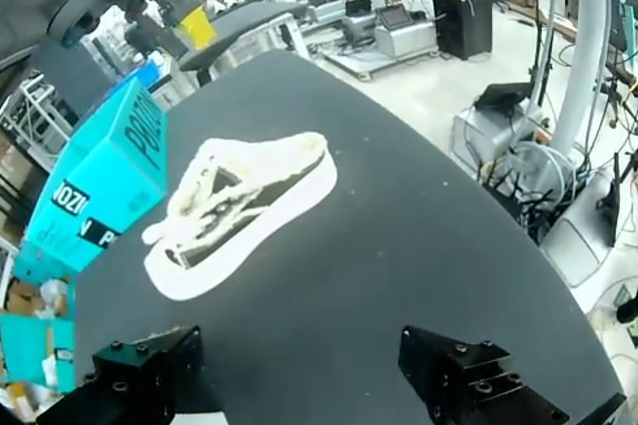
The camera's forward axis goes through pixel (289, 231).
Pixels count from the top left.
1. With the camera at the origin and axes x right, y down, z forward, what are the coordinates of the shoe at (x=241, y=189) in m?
-0.051, -0.041, 0.234
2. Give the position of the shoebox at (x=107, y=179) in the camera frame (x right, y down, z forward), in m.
-0.309, -0.092, 0.356
